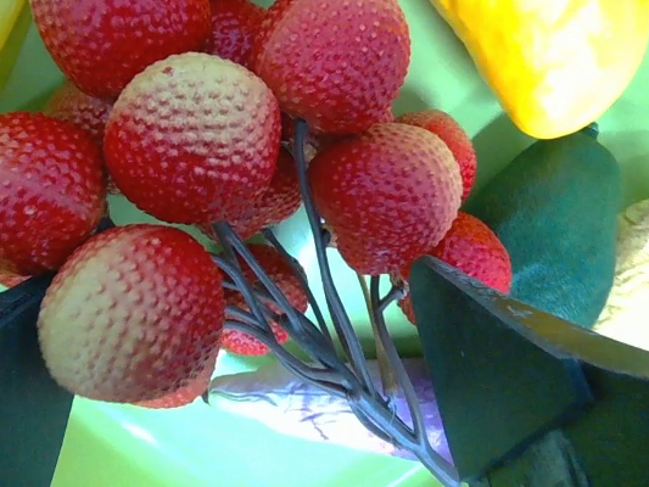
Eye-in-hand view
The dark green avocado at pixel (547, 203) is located 10.1 cm from the end effector's fingertips.
